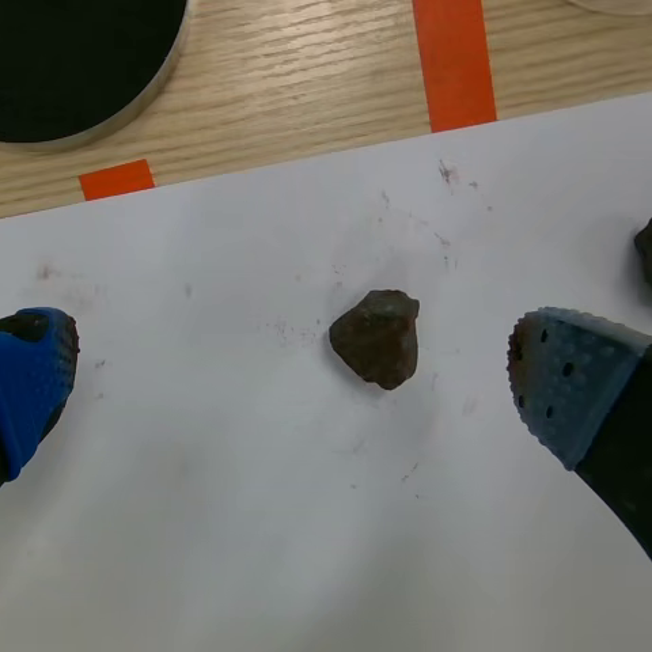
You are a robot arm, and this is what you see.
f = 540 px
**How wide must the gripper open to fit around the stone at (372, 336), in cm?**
~2.6 cm

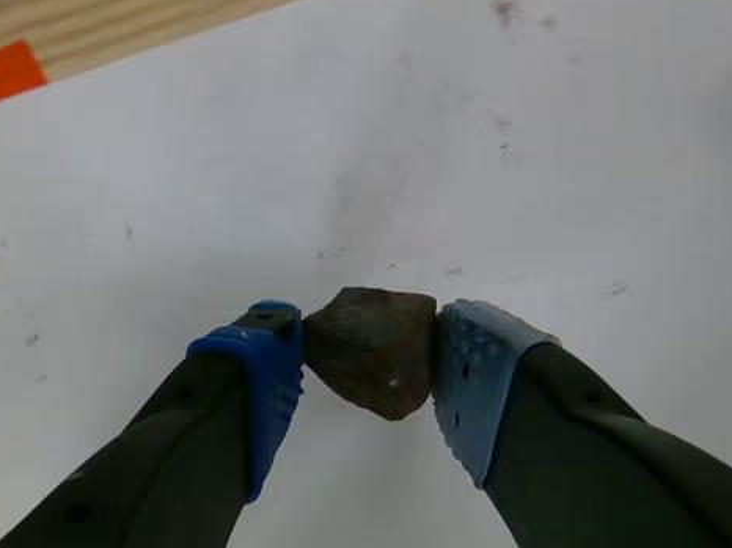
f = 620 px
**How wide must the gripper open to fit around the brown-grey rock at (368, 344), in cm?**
~2.6 cm

